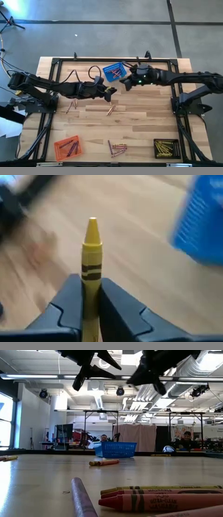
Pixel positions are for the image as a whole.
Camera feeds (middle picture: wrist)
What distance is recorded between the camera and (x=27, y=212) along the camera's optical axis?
1.869 feet

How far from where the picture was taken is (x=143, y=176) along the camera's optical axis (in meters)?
0.451

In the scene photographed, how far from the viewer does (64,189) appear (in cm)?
54.5

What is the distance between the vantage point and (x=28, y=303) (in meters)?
0.440

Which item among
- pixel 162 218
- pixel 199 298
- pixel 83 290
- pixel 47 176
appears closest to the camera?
pixel 83 290

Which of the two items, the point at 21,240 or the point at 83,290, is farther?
the point at 21,240

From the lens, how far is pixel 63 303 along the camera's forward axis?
77 mm

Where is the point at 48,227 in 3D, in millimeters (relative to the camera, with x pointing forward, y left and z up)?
(510, 140, 68)

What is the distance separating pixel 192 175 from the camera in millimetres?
405

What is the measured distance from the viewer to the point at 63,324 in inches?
2.50

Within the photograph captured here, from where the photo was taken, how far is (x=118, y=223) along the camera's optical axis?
1.408ft

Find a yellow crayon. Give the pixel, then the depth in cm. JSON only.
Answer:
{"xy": [90, 279], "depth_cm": 9.2}

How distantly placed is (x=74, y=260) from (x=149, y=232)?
141 millimetres

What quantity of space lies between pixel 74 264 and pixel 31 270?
10.7cm

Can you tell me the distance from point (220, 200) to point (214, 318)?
0.158m

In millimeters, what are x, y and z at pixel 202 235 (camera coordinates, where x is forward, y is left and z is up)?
(334, -117, 31)

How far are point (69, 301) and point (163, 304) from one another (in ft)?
0.895

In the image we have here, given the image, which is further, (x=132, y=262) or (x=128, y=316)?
(x=132, y=262)
